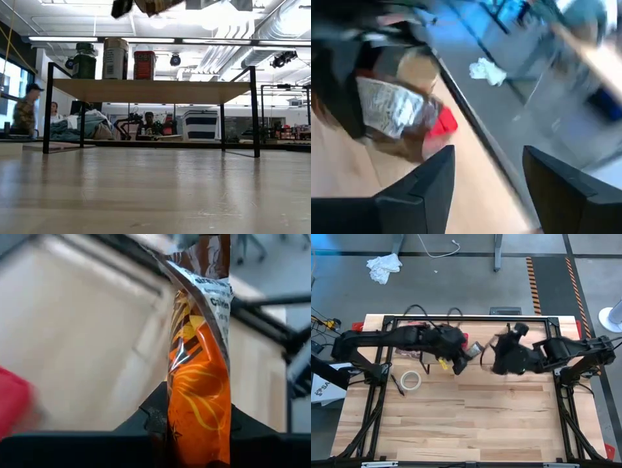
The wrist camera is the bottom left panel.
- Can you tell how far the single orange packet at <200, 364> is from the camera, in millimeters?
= 67
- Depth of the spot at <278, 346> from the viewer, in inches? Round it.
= 25
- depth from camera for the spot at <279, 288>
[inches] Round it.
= 89
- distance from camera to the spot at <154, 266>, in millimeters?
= 570
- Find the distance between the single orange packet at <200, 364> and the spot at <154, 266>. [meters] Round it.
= 0.55
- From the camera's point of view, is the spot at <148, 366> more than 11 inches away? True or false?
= True.
